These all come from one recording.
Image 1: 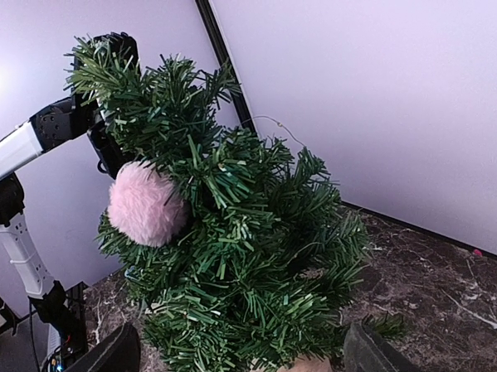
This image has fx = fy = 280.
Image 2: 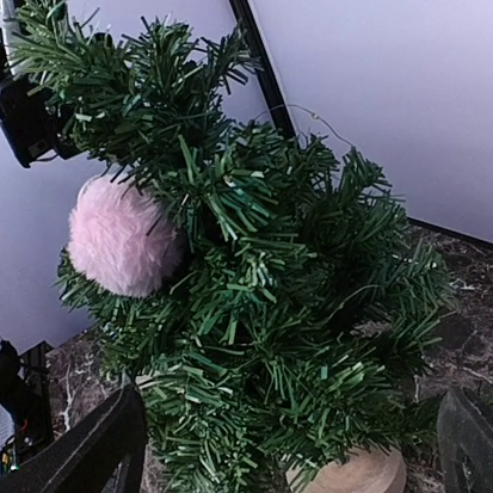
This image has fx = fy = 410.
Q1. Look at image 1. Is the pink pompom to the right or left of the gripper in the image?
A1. left

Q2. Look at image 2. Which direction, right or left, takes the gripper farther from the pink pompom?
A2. right

